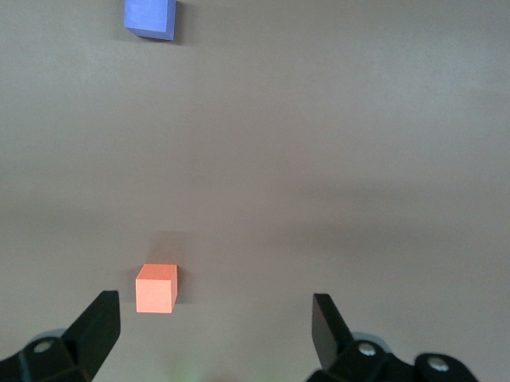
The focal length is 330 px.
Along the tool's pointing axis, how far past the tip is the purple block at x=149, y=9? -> Estimated 32.6 centimeters.
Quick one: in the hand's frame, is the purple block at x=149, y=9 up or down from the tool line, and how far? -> Move 26.2 centimeters up.
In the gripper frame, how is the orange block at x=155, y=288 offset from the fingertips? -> The gripper should go 13.0 centimeters left, 17.0 centimeters down and 37.8 centimeters forward.
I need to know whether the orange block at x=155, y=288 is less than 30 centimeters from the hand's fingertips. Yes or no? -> no
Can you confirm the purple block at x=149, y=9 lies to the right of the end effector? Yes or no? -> no
